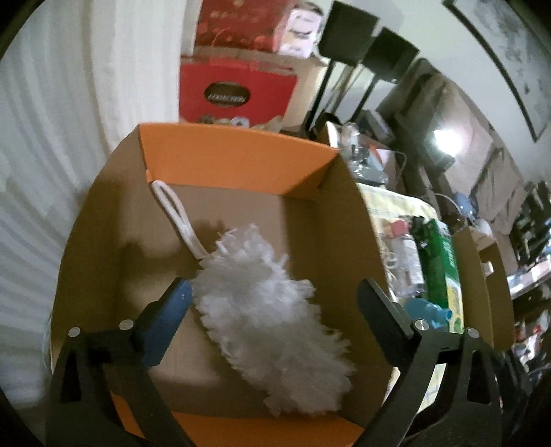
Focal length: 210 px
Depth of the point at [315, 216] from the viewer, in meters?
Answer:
0.286
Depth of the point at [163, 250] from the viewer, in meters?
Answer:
0.214
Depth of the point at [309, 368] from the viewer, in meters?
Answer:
0.136
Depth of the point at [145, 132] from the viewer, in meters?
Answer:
0.192
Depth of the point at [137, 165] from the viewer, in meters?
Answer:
0.205
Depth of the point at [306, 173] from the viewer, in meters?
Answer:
0.257
